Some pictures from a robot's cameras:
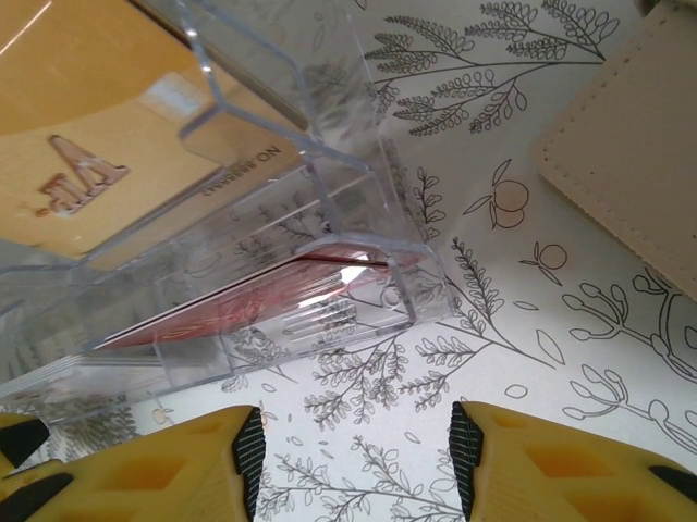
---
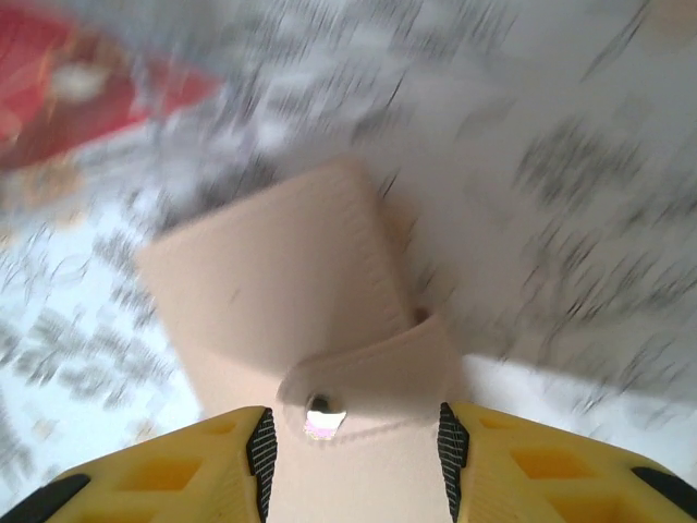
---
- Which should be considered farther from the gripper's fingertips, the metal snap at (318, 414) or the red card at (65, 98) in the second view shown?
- The red card
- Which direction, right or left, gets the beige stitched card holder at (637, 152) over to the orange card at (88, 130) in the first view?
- Left
